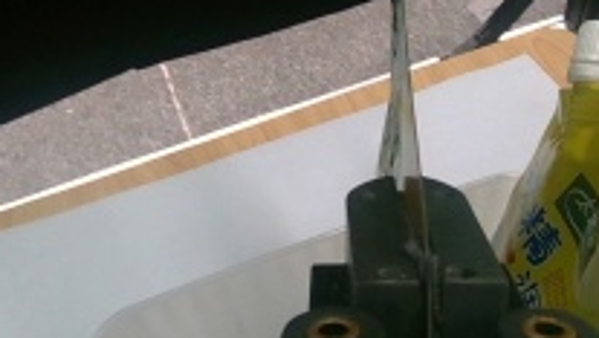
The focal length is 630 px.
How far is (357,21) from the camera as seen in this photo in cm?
162.4

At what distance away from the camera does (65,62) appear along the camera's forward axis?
4.257ft

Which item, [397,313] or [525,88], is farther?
[525,88]

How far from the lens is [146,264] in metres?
0.422

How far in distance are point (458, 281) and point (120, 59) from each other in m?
1.349

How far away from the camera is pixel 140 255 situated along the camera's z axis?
42.7 centimetres

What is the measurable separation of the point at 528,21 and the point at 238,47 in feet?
2.405

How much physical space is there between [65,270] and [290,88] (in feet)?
3.659

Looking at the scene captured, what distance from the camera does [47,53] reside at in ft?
4.151

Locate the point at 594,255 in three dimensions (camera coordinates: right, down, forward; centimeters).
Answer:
(9.5, 2.8, 19.4)

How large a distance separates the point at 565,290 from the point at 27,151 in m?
1.447

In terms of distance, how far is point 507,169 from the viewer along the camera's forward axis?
433 mm

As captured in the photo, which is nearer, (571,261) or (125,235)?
(571,261)

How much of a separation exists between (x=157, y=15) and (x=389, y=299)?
1287 mm

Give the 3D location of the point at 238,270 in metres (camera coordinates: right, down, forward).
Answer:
(-0.028, 0.048, 0.297)

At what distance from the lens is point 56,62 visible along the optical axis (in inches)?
50.77

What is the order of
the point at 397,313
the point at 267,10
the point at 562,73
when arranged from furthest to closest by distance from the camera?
1. the point at 267,10
2. the point at 562,73
3. the point at 397,313

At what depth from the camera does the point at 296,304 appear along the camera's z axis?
0.322m

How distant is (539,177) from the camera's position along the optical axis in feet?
0.765

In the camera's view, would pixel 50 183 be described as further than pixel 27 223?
Yes

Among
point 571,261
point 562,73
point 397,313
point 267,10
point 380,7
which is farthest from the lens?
point 380,7

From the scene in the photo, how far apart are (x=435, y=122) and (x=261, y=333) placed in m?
0.222

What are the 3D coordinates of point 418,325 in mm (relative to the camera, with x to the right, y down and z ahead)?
(15, 20, 79)
